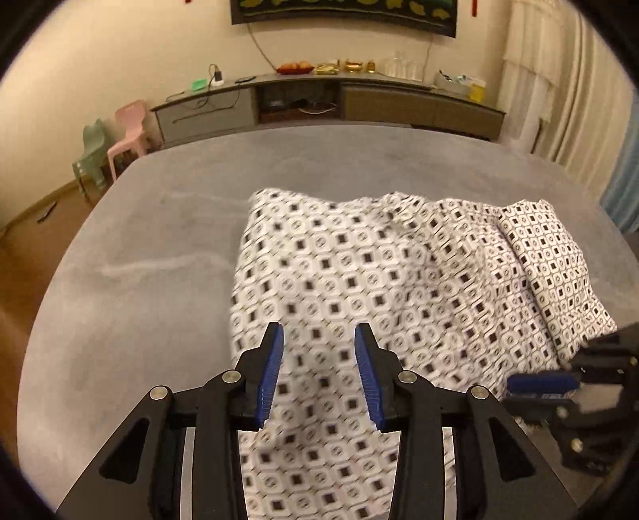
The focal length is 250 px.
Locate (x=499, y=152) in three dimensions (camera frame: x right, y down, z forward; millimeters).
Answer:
(382, -231, 392)

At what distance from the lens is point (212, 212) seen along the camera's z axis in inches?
9.73

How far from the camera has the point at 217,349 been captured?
0.519 ft

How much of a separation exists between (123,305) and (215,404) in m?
0.195

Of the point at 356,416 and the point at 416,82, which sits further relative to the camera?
the point at 416,82

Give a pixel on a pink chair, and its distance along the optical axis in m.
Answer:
(129, 128), 1.318 m

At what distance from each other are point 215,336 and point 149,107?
206.8cm

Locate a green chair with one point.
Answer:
(92, 156)

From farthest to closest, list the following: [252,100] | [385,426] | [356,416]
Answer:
1. [252,100]
2. [356,416]
3. [385,426]

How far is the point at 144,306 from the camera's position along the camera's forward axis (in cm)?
17.9

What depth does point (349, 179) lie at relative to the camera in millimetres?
283

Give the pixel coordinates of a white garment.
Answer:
(360, 273)

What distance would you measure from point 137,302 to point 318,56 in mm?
1735

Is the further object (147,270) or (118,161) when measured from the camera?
(118,161)

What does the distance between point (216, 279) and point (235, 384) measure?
0.459ft

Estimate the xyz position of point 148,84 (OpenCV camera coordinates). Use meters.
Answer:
(-1.259, -1.315, 1.160)

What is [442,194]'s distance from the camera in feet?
0.902

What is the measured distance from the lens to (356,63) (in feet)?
4.111

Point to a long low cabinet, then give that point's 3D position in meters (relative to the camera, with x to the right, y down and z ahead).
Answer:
[320,104], at (0.007, -0.976, 1.347)

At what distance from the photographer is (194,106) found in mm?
1130

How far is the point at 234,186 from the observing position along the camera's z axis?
0.915ft
